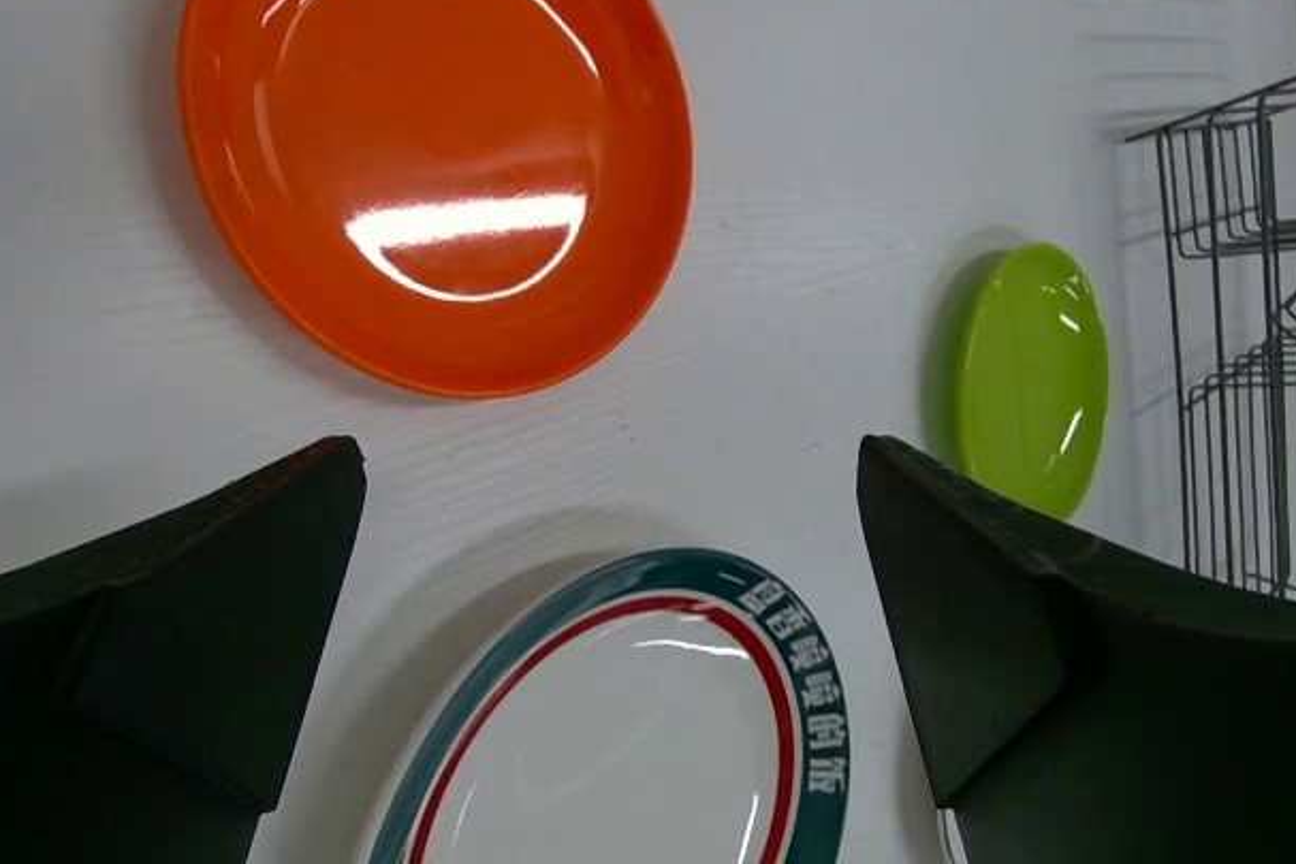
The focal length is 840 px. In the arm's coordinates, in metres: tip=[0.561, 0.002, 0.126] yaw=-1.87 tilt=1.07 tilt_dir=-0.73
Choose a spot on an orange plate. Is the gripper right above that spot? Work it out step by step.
Orange plate: at (432, 94)
Spot straight below the gripper: (391, 435)
Error right in the image ≈ 0.008 m
Error up in the image ≈ 0.095 m
Image right, in the arm's axes = (cos(yaw), sin(yaw)) = (cos(-1.87), sin(-1.87)) = (-0.295, -0.956)
Image up, in the arm's axes = (-sin(yaw), cos(yaw)) = (0.956, -0.295)
Move = error right × image right + error up × image up = 0.008 × (-0.295, -0.956) + 0.095 × (0.956, -0.295) = (0.088, -0.036) m
Target = tip + move = (0.561, 0.002) + (0.088, -0.036) = (0.649, -0.034) m
Length of the move = √(0.088² + (-0.036)²) = 0.095 m
Lined up (within 0.02 m)? 0.095 ≥ 0.02, so no
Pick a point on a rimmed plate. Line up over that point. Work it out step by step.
Rimmed plate: at (656, 715)
Spot straight below the gripper: (391, 435)
Error right in the image ≈ 0.093 m
Error up in the image ≈ -0.099 m
Image right, in the arm's axes = (cos(yaw), sin(yaw)) = (cos(-1.87), sin(-1.87)) = (-0.295, -0.956)
Image up, in the arm's axes = (-sin(yaw), cos(yaw)) = (0.956, -0.295)
Move = error right × image right + error up × image up = 0.093 × (-0.295, -0.956) + (-0.099) × (0.956, -0.295) = (-0.122, -0.060) m
Target = tip + move = (0.561, 0.002) + (-0.122, -0.060) = (0.439, -0.058) m
Length of the move = √((-0.122)² + (-0.060)²) = 0.136 m
Already lined up (within 0.02 m)? 0.136 ≥ 0.02, so no
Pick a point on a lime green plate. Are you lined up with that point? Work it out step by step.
Lime green plate: at (1030, 406)
Spot straight below the gripper: (391, 435)
Error right in the image ≈ 0.345 m
Error up in the image ≈ 0.003 m
Image right, in the arm's axes = (cos(yaw), sin(yaw)) = (cos(-1.87), sin(-1.87)) = (-0.295, -0.956)
Image up, in the arm's axes = (-sin(yaw), cos(yaw)) = (0.956, -0.295)
Move = error right × image right + error up × image up = 0.345 × (-0.295, -0.956) + 0.003 × (0.956, -0.295) = (-0.099, -0.331) m
Target = tip + move = (0.561, 0.002) + (-0.099, -0.331) = (0.462, -0.329) m
Length of the move = √((-0.099)² + (-0.331)²) = 0.345 m
Lined up (within 0.02 m)? 0.345 ≥ 0.02, so no
